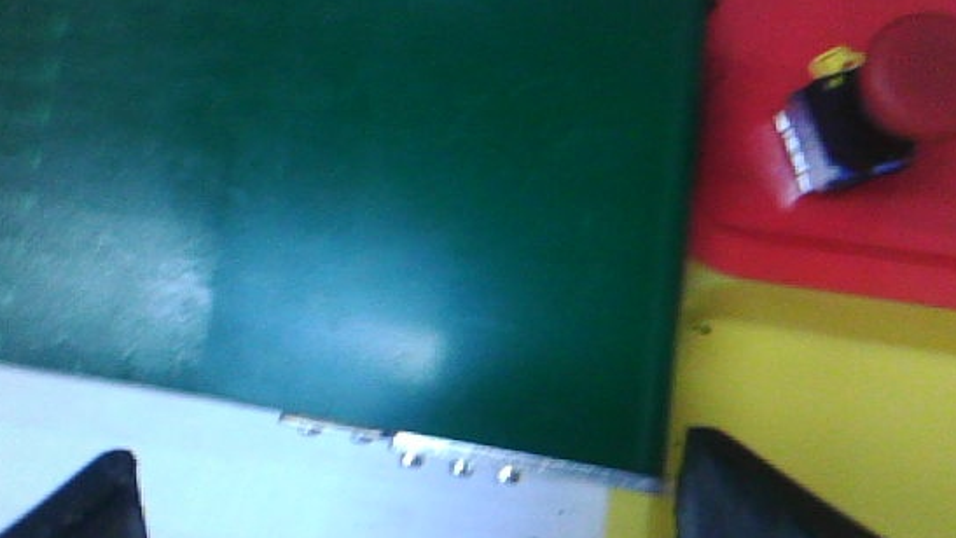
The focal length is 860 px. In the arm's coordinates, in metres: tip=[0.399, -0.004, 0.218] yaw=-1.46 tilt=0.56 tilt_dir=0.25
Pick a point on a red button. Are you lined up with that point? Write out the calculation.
Red button: at (914, 72)
Going straight down, the gripper lands at: (463, 474)
Gap right in the image ≈ 0.129 m
Gap up in the image ≈ 0.106 m
Image right, in the arm's axes = (cos(yaw), sin(yaw)) = (cos(-1.46), sin(-1.46)) = (0.111, -0.994)
Image up, in the arm's axes = (-sin(yaw), cos(yaw)) = (0.994, 0.111)
Move = gap right * image right + gap up * image up = 0.129 * (0.111, -0.994) + 0.106 * (0.994, 0.111) = (0.120, -0.116) m
Goal = tip + move = (0.399, -0.004) + (0.120, -0.116) = (0.519, -0.120) m
Length of the move = sqrt(0.120^2 + (-0.116)^2) = 0.167 m
Lined up (within 0.02 m)? 0.167 >= 0.02, so no
